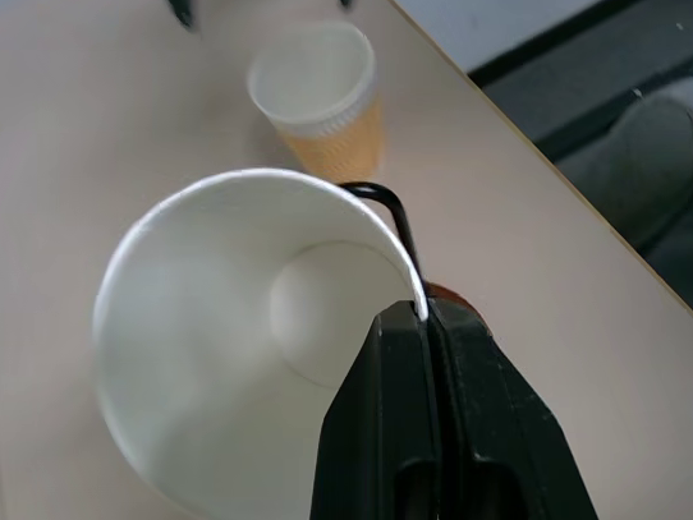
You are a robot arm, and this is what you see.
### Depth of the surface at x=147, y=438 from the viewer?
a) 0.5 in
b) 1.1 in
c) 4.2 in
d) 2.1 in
c

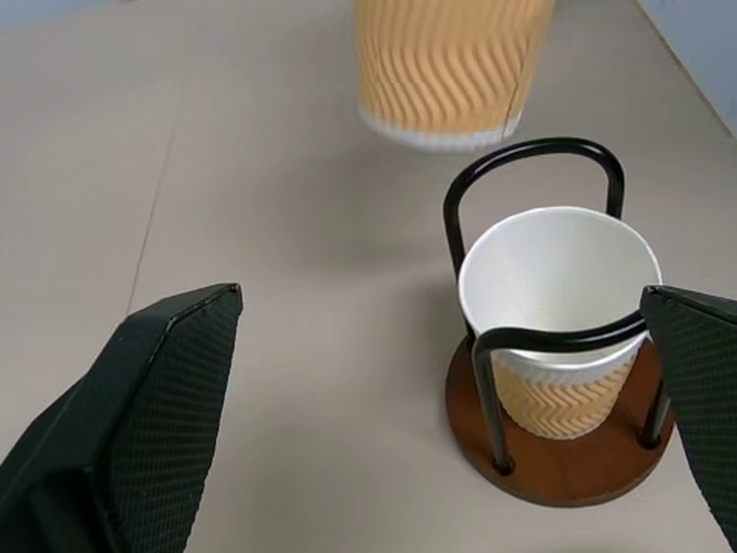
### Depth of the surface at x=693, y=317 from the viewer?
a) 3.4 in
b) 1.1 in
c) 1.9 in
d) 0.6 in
a

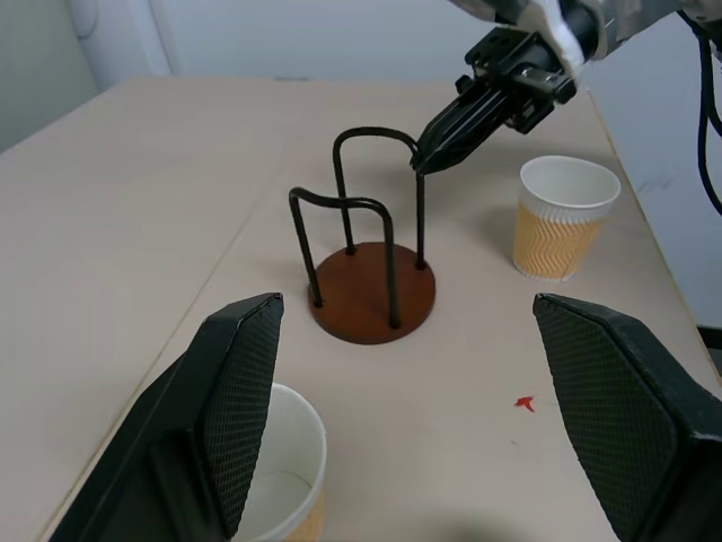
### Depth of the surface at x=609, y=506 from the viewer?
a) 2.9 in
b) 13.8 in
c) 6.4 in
a

